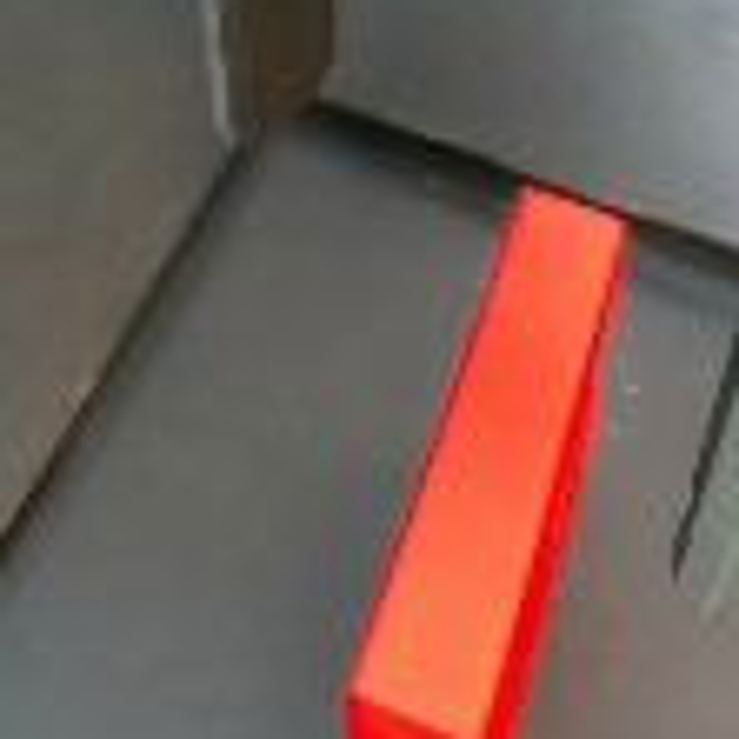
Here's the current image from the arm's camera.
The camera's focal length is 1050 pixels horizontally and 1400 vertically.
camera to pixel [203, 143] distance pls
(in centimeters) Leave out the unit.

31.9

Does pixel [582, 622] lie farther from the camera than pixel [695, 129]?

no

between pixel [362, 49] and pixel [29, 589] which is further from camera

pixel [362, 49]

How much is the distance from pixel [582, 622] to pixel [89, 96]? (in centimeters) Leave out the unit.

16.9

